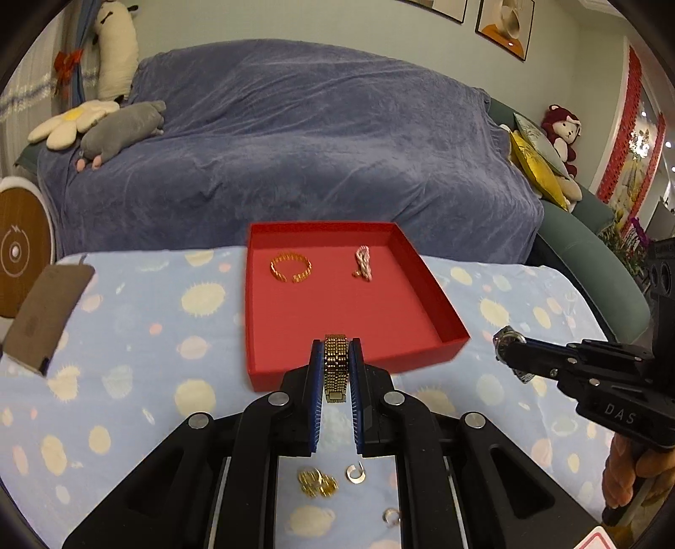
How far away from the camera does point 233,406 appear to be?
0.223 metres

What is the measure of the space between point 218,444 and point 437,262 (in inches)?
17.72

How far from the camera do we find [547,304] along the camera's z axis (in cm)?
42.7

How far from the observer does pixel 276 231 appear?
38.5cm

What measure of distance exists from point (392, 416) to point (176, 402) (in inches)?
9.48

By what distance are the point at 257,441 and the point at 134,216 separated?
935 millimetres

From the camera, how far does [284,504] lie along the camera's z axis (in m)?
0.163

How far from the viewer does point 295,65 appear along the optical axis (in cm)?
86.1

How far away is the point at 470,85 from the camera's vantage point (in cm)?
115.1

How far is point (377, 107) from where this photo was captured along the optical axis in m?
0.984

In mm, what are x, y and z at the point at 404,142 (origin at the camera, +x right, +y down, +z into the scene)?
(284, -616, 998)

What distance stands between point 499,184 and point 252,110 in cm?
112.5

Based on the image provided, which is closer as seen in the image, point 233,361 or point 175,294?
point 233,361

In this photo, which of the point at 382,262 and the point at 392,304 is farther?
the point at 382,262

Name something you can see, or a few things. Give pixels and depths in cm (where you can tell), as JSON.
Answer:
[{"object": "gold watch band", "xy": [336, 365]}, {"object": "gold bracelet", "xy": [291, 268]}, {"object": "red tray", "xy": [270, 376], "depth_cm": 21.6}, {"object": "pink chain", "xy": [363, 264]}]

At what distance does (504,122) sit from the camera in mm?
1196

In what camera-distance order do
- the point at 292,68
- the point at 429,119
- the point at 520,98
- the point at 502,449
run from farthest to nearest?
the point at 520,98
the point at 429,119
the point at 292,68
the point at 502,449

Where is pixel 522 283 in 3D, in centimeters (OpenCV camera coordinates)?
(39.3, -0.1, 46.2)
